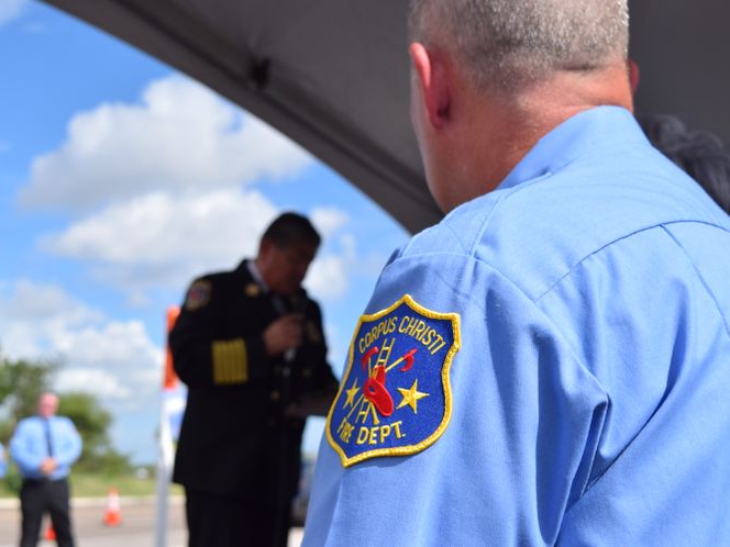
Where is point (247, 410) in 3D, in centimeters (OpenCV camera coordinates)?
(-38, 45, 333)

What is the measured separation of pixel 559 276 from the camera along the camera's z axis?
81cm

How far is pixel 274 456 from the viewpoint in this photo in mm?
3326

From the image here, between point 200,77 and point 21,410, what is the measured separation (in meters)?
45.3

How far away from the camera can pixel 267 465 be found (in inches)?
130

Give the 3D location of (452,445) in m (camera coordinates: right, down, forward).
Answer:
(0.07, 0.13, 0.78)

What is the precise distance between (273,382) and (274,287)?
0.33m

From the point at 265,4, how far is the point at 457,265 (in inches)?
97.5

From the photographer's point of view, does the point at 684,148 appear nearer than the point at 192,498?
Yes

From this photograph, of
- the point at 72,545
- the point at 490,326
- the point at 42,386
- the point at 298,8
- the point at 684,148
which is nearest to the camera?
the point at 490,326

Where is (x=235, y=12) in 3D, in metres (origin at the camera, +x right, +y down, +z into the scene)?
(-0.41, -0.82, 3.18)

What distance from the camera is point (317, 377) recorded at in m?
3.54

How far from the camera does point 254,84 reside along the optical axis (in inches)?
134

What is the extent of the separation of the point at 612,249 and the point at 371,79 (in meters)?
2.64

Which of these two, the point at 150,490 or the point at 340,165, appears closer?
the point at 340,165

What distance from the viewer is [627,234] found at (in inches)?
33.7

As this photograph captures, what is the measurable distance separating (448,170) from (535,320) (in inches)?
12.4

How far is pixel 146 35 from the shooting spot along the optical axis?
3.18 meters

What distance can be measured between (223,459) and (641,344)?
8.54 ft

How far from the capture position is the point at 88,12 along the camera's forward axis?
10.1ft

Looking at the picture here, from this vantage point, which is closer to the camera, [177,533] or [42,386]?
[177,533]

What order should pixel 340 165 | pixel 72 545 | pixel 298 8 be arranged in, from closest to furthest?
1. pixel 298 8
2. pixel 340 165
3. pixel 72 545

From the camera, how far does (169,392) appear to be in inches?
210
